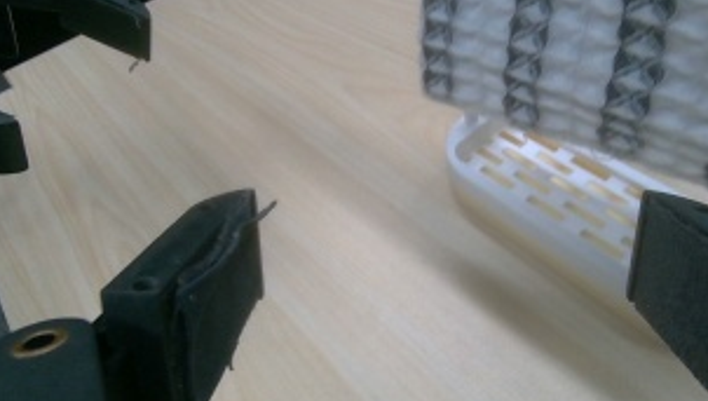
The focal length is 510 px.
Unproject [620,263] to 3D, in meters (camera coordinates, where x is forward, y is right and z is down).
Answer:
(0.202, 0.110, 0.026)

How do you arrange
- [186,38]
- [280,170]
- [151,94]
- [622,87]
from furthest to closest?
[186,38]
[151,94]
[280,170]
[622,87]

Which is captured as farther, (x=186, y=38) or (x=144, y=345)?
(x=186, y=38)

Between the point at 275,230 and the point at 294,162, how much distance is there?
0.177ft

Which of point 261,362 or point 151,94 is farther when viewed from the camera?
point 151,94

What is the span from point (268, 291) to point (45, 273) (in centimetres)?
14.1

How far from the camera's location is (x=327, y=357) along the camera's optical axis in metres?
0.23

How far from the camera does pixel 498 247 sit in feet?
0.81

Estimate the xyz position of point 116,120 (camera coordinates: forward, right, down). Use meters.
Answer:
(0.393, -0.176, -0.060)

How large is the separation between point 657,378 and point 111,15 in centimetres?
26.3

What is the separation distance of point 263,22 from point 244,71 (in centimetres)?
7.2

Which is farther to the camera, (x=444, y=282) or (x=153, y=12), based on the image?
(x=153, y=12)

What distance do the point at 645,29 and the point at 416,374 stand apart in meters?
0.15

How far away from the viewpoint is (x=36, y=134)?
0.40 meters

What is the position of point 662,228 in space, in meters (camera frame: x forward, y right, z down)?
(0.085, 0.054, 0.005)

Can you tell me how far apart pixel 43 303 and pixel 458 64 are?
0.832 ft

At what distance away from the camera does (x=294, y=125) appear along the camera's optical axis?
0.34m

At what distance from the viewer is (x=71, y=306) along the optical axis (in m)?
0.28

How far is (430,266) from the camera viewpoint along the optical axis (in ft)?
0.81

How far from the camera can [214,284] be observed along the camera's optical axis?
7.4 cm

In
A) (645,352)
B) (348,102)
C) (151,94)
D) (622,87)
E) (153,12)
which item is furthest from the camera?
(153,12)

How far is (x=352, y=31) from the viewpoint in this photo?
1.331ft

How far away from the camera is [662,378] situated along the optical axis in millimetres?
190
